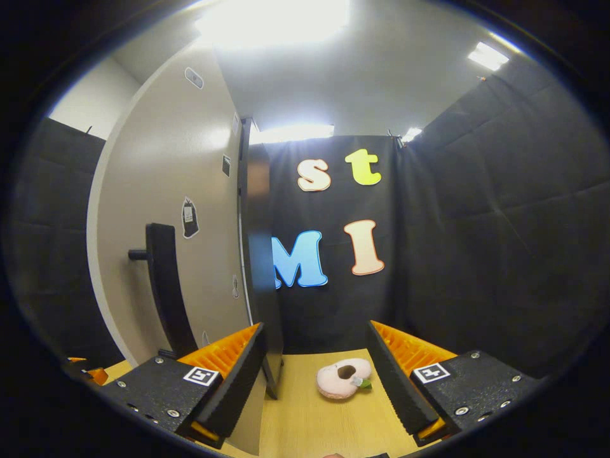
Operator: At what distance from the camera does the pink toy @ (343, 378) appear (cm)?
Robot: About 40.1 cm.
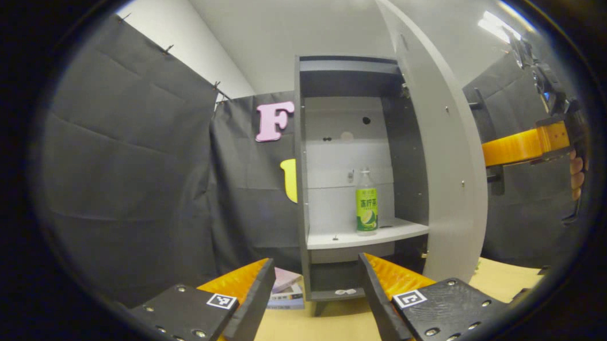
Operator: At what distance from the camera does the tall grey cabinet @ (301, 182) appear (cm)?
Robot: About 45.1 cm.
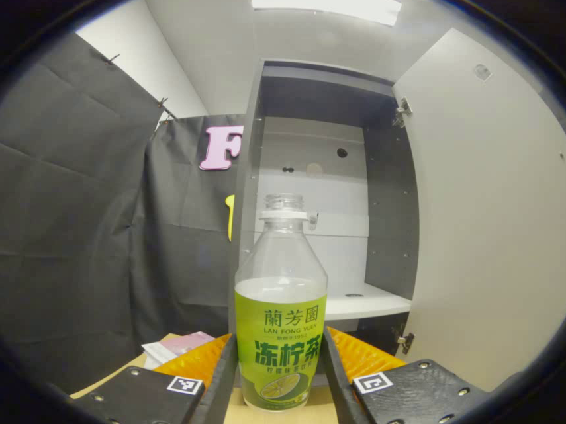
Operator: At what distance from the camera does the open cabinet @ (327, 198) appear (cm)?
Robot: About 67.0 cm.
